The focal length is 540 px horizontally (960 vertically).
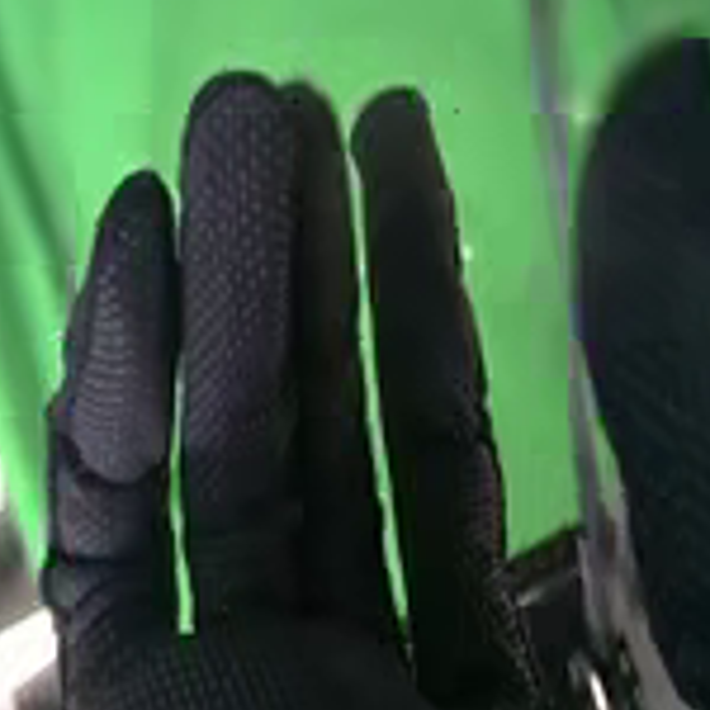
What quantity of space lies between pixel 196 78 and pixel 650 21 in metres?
1.003

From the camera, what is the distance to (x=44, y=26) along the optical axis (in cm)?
107.2

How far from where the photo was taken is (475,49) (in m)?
1.227

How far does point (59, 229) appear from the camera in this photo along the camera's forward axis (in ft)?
3.816

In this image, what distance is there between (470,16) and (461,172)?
19.7 centimetres

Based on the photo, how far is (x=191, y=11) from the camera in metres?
1.089

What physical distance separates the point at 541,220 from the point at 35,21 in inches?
46.75

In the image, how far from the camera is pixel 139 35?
1.091m

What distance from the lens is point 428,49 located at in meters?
1.191

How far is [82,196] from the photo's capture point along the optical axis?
115.1 centimetres

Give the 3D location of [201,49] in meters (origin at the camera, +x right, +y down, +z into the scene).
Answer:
(-0.329, -0.366, 1.107)

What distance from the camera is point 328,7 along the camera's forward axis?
1.122m

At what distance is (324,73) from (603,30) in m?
0.628

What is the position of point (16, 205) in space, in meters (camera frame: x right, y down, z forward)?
(-0.766, -0.190, 1.138)

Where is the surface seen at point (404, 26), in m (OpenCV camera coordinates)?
(0.105, -0.403, 1.167)

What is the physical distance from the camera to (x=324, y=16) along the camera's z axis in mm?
1125
